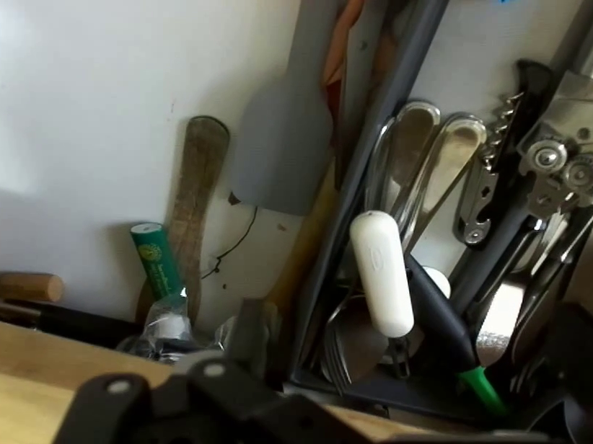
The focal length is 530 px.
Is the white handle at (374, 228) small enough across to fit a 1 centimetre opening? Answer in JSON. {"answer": false}
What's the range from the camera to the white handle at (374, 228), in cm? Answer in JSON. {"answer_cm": 31.3}
